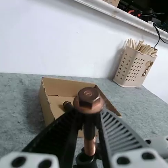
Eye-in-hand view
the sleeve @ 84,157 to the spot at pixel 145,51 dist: 64 cm
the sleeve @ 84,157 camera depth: 15 cm
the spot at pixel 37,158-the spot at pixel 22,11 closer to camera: The spot at pixel 37,158
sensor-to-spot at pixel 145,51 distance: 69 cm
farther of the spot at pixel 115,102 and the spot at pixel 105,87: The spot at pixel 105,87
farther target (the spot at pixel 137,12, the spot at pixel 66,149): The spot at pixel 137,12
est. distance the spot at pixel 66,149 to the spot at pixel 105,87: 52 cm
